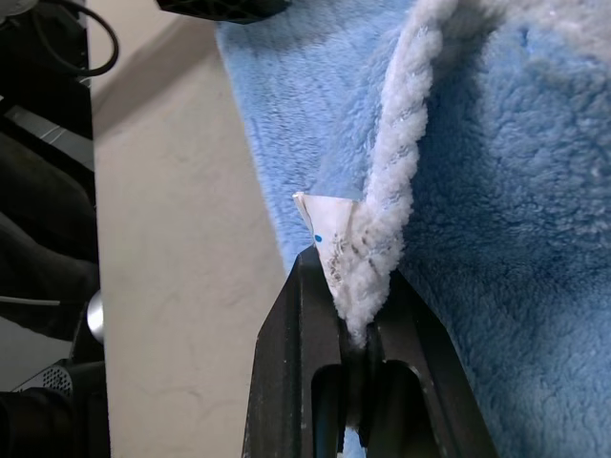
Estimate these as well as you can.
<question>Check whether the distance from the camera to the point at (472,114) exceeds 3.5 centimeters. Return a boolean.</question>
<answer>True</answer>
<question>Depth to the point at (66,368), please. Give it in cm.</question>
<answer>Roughly 29.8 centimeters from the viewpoint.</answer>
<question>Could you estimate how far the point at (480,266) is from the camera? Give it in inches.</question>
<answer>About 3.3 inches.</answer>
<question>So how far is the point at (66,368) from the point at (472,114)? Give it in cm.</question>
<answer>The distance is about 34.4 centimeters.</answer>
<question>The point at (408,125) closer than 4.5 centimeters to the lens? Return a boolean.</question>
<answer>False</answer>
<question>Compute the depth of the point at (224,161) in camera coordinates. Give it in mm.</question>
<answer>Looks like 191 millimeters.</answer>
